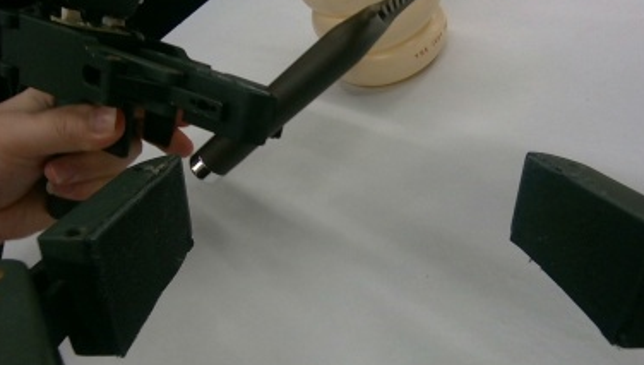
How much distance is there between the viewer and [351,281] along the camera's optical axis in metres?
0.210

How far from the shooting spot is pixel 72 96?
16.1 cm

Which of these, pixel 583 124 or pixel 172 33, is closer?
pixel 583 124

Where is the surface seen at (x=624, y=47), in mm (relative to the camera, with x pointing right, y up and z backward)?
(201, 90, -242)

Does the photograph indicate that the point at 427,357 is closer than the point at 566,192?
No

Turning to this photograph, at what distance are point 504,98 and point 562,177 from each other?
195 mm

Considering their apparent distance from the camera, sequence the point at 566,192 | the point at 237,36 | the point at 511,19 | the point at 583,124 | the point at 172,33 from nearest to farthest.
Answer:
the point at 566,192 < the point at 583,124 < the point at 511,19 < the point at 237,36 < the point at 172,33

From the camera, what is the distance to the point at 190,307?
9.41 inches

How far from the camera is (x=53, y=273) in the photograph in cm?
6.3

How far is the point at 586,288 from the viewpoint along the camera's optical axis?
0.076m

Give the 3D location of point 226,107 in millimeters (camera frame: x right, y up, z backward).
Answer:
(-41, 33, -162)

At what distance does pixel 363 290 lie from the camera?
0.669ft

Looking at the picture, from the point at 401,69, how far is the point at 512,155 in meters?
0.109

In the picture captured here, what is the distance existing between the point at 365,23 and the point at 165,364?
0.217 m

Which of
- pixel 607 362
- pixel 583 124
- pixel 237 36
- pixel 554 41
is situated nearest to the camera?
pixel 607 362

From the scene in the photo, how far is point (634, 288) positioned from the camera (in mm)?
64

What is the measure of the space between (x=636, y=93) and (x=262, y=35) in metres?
0.368

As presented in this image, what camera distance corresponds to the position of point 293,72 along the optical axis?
0.541 feet

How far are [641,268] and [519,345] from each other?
11.8 centimetres

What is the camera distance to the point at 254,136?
0.165m

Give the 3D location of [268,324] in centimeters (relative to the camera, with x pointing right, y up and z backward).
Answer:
(-3.1, -8.1, -21.2)

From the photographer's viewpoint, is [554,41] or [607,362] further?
[554,41]

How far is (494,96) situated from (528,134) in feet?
0.139
